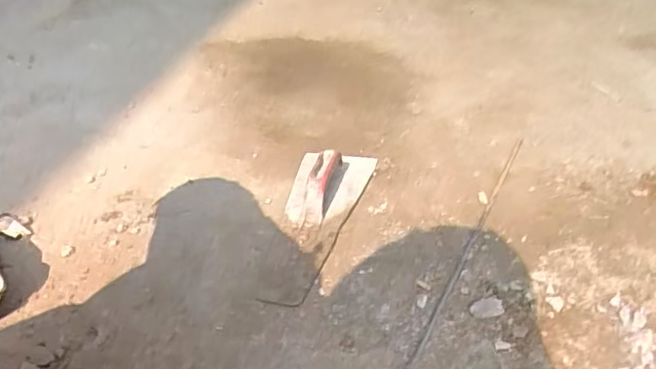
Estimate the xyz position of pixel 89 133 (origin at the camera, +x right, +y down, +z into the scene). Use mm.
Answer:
(-404, -87, 944)

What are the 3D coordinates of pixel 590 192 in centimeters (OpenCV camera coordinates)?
(34.6, 1.1, 73.3)

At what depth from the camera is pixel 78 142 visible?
3.040ft

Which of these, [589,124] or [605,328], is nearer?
[605,328]

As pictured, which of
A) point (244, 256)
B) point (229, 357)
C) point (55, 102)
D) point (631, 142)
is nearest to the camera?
point (229, 357)

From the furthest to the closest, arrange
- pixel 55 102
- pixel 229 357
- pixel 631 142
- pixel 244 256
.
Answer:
pixel 55 102, pixel 631 142, pixel 244 256, pixel 229 357

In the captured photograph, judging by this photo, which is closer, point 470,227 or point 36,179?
point 470,227

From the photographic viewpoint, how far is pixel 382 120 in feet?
2.995

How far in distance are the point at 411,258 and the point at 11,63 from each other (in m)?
1.004

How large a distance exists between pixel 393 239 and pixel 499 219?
5.39 inches

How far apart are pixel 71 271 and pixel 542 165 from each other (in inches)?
25.11

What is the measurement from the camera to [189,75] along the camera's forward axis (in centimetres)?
109.3

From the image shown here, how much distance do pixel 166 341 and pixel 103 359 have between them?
0.204 feet

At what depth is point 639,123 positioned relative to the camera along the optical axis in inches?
33.97

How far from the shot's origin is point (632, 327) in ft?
1.834

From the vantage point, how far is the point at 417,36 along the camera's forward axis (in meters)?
1.164

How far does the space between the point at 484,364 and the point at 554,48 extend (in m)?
0.759

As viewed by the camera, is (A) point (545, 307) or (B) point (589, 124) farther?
(B) point (589, 124)

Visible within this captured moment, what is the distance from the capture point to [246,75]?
1095mm

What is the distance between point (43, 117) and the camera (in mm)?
1001

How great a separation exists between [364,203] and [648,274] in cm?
33.8

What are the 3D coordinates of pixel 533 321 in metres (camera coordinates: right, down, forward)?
(0.210, 0.139, 0.569)

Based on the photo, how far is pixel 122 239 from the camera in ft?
2.336
